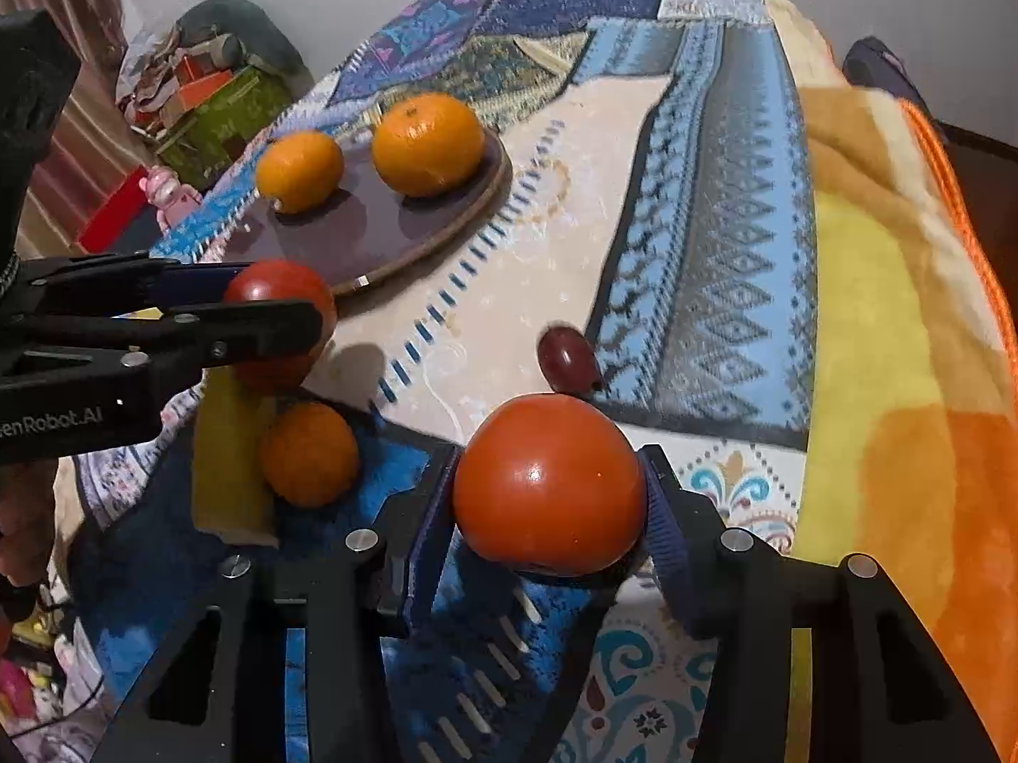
(1) The orange-red tomato less wide than 30 millimetres?
a) Yes b) No
Solution: b)
(2) Would you say the orange-red tomato or the patterned cloth is farther from the camera?
a) the orange-red tomato b) the patterned cloth
Solution: b)
(3) Find the depth of the dark grape.
a) 98 millimetres b) 148 millimetres
Solution: b)
